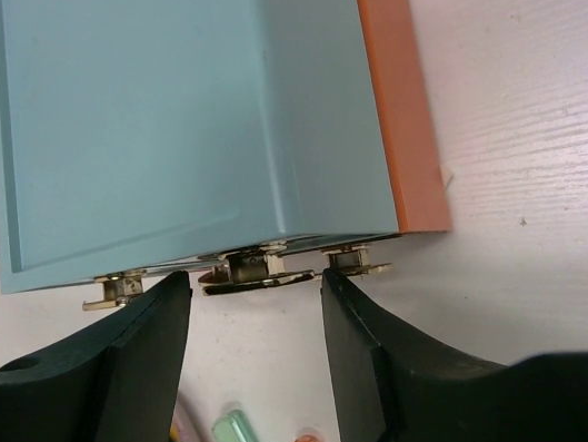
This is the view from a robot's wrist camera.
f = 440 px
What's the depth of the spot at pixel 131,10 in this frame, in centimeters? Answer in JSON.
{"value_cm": 14.2}
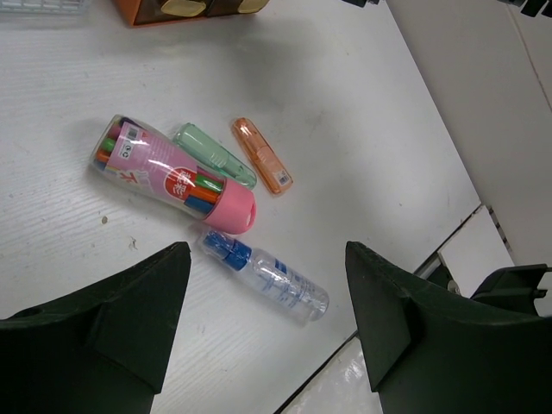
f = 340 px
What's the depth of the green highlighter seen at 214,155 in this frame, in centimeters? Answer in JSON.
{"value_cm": 30.5}
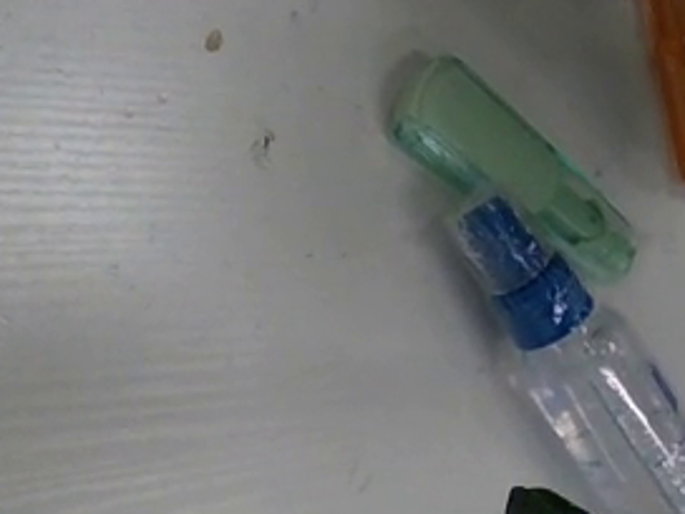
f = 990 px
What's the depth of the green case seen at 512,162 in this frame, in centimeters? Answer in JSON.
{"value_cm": 27.0}
